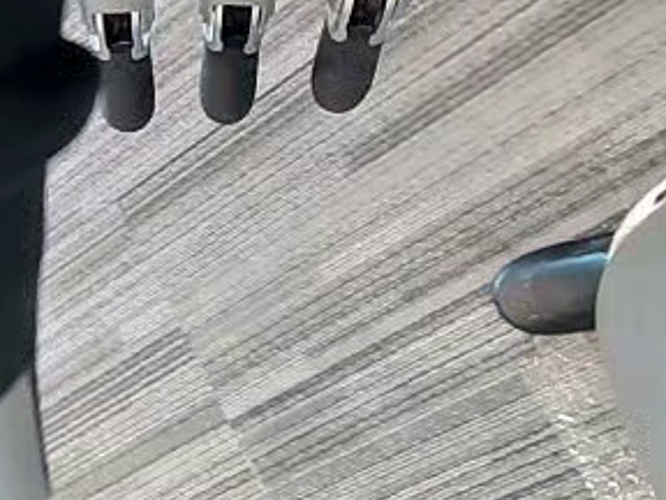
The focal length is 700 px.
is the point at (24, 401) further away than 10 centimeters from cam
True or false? false
